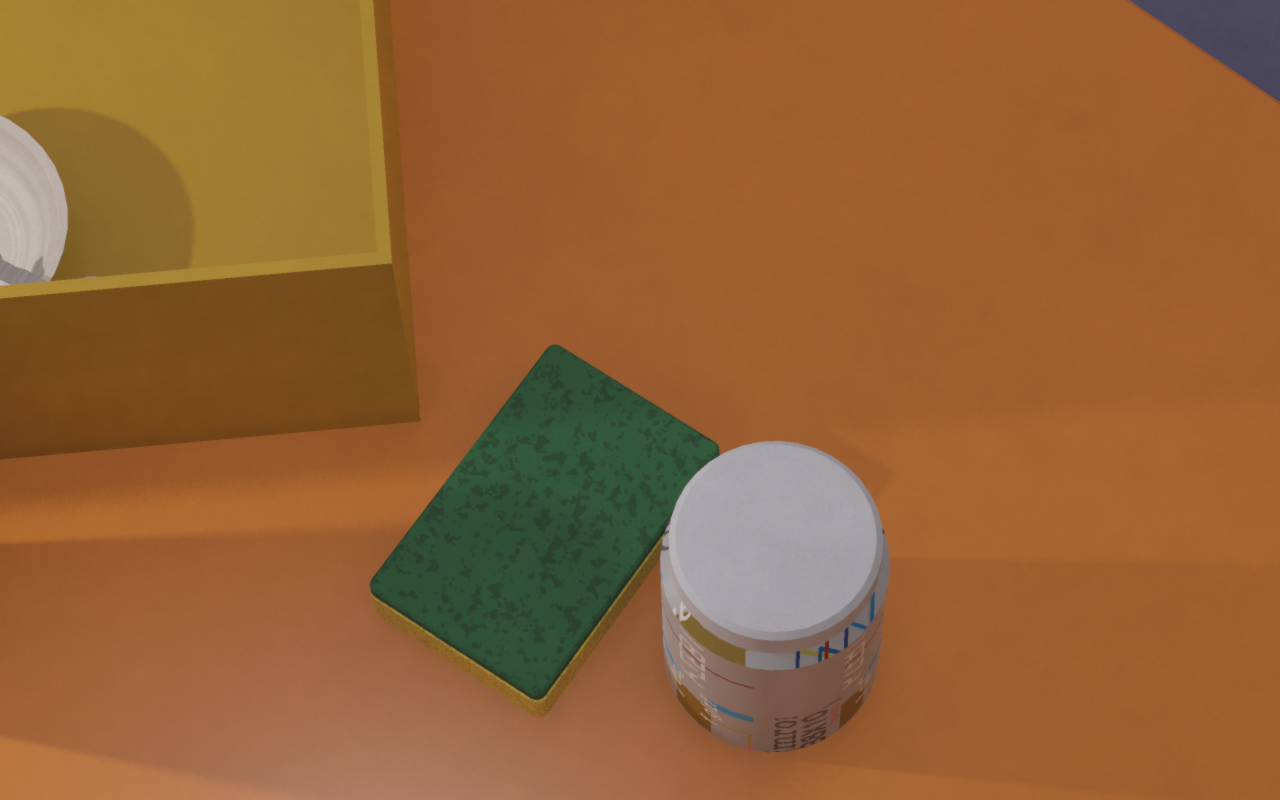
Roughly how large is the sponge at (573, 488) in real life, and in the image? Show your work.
Actual size ≈ 10.6 cm
Edge pixels: (449, 660), (641, 396)
Apparent size = √((641 - 449)² + (660 - 396)²) = 326 px
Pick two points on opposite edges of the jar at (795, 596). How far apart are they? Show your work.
Actual size ≈ 6.6 cm
Edge pixels: (662, 596), (885, 596)
Apparent size = 885 - 662 = 223 px
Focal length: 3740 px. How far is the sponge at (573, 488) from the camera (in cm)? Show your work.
Distance = focal length × actual size / apparent size = 3740 × 10.6 / 326 = 121.6 cm
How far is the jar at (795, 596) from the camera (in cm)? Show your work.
Distance = focal length × actual size / apparent size = 3740 × 6.6 / 223 = 110.7 cm
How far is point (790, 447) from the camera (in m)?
1.115
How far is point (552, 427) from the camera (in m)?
1.205
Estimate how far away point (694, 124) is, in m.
1.275
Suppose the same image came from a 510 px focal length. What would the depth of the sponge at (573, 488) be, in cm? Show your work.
Distance = focal length × actual size / apparent size = 510 × 10.6 / 326 = 16.6 cm
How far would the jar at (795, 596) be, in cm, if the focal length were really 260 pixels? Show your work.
Distance = focal length × actual size / apparent size = 260 × 6.6 / 223 = 7.7 cm
